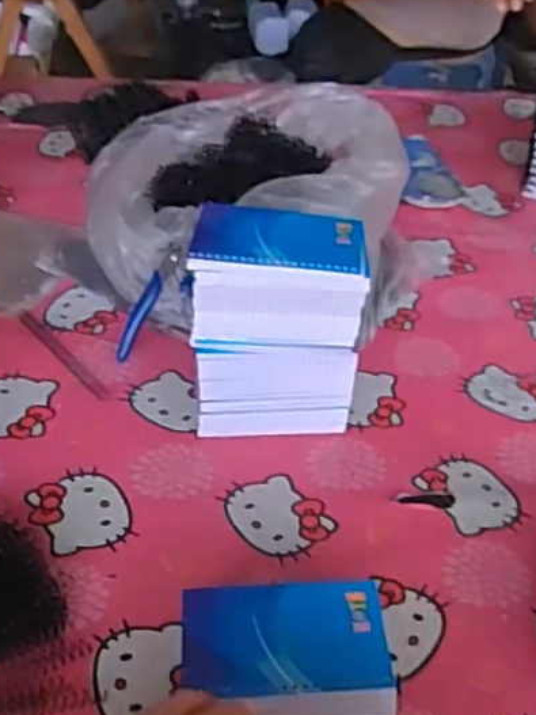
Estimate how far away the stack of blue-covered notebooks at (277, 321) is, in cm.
66.5
